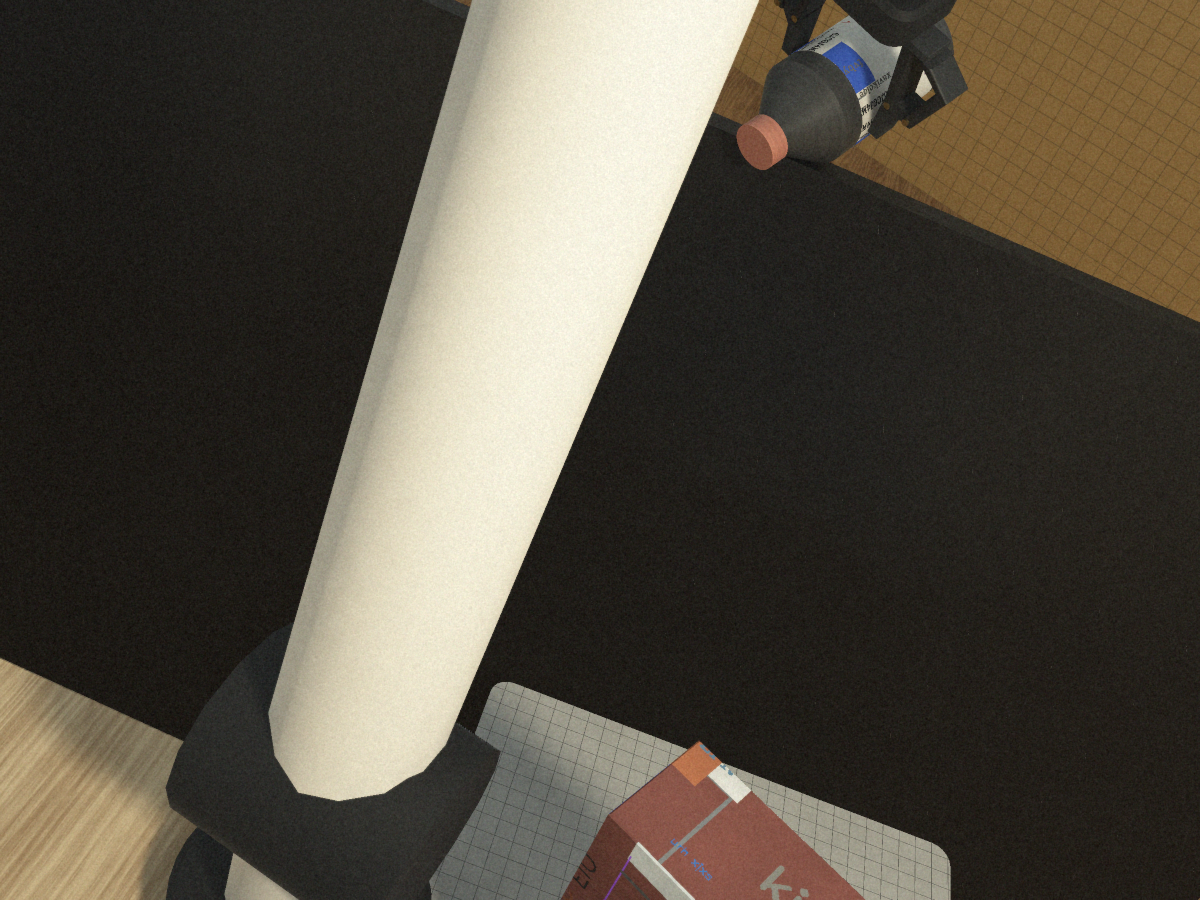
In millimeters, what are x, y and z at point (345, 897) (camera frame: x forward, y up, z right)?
(534, -191, -108)

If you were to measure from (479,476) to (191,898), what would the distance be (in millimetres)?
338

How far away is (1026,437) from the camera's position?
84.1cm

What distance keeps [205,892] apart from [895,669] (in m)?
0.56

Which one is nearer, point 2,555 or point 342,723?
point 342,723

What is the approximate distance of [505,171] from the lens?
1.196 ft

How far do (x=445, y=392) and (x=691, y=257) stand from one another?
0.45 metres

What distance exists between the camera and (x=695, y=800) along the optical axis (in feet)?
1.78

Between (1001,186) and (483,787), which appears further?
(1001,186)

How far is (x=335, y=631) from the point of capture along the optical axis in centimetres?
48.3

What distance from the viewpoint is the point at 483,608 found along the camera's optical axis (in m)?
0.48

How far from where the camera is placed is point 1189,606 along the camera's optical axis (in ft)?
2.89

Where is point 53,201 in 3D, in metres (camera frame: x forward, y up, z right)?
(0.959, 0.190, -0.418)

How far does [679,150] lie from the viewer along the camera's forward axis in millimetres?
372

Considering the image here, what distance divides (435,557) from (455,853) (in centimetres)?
34.5

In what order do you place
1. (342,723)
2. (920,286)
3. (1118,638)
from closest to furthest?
(342,723)
(920,286)
(1118,638)

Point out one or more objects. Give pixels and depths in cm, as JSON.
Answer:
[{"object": "bottle", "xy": [823, 97], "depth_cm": 73.6}]

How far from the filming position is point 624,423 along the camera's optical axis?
0.93m
